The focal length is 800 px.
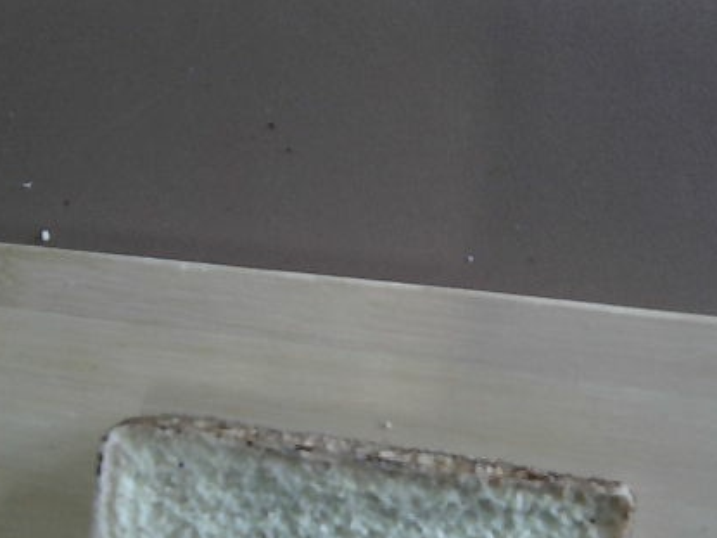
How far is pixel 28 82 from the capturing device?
0.758 ft

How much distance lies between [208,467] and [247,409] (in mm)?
16

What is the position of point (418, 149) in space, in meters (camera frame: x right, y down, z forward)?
(0.015, -0.029, 0.195)

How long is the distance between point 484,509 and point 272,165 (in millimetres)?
100

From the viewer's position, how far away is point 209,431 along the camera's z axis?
0.180m

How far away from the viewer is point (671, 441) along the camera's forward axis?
159 millimetres

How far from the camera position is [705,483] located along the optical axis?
0.511 feet

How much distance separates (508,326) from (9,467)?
0.413ft

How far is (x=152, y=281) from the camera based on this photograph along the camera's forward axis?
0.651ft

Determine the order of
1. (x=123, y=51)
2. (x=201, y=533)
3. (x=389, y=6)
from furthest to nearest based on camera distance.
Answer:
(x=123, y=51), (x=389, y=6), (x=201, y=533)

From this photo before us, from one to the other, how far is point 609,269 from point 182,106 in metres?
0.117

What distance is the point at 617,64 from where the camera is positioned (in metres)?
0.184

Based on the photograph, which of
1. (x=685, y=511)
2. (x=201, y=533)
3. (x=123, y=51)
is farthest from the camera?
(x=123, y=51)

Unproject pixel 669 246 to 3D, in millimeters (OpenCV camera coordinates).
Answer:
(70, -5, 175)

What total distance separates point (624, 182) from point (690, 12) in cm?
4.2

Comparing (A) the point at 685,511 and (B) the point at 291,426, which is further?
(B) the point at 291,426

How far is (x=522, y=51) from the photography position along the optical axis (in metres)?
0.191

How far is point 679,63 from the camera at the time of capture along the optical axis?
18.0 centimetres

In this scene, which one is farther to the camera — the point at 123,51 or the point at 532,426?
the point at 123,51

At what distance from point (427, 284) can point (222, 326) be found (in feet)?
0.162

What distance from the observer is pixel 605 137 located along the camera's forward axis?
0.183 meters

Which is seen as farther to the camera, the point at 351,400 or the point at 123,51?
the point at 123,51

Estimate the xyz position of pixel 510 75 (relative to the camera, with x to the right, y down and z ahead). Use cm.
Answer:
(3.6, -4.6, 19.1)
